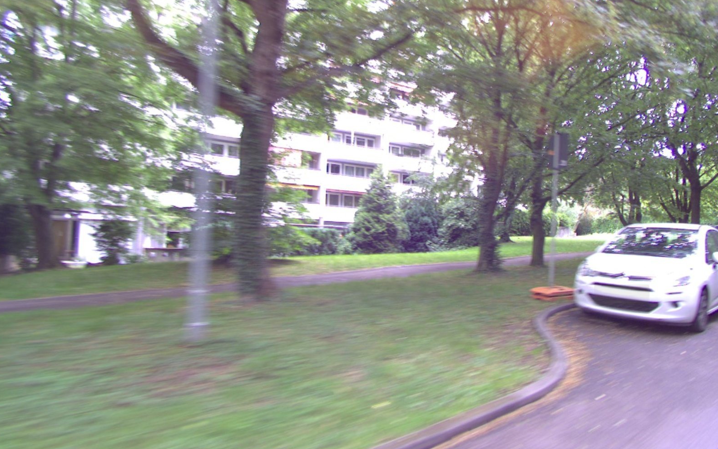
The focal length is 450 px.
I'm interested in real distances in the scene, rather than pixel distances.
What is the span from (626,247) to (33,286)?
12790 mm

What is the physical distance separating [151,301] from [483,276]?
7637 mm

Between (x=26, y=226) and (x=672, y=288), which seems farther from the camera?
(x=26, y=226)

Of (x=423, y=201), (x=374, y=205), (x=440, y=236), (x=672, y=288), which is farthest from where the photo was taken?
(x=423, y=201)

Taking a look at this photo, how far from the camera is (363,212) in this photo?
2767 cm

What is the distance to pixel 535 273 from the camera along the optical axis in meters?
12.1

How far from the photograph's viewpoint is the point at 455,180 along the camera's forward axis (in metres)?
18.1

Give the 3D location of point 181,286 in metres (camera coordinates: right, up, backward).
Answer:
(-4.53, -1.53, -11.77)

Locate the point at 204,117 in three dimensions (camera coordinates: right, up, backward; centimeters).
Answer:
(-176, 119, -523)

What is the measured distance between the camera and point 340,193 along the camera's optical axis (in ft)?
132

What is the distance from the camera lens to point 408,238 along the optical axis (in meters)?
30.4

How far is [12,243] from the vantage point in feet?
65.0

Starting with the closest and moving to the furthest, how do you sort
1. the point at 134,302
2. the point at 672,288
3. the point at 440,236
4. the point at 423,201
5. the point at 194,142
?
the point at 672,288, the point at 134,302, the point at 194,142, the point at 440,236, the point at 423,201

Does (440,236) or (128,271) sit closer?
(128,271)

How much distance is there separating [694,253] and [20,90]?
17.9 meters

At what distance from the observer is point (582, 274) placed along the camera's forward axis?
22.7 ft

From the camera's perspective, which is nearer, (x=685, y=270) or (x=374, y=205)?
(x=685, y=270)

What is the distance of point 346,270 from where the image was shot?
14878mm

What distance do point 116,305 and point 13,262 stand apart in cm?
1824

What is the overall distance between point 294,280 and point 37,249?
12505 mm

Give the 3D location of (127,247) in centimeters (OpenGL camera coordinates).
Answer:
(-1388, -135, -2767)

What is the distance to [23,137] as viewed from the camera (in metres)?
16.6

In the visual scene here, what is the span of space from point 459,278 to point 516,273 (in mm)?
1694
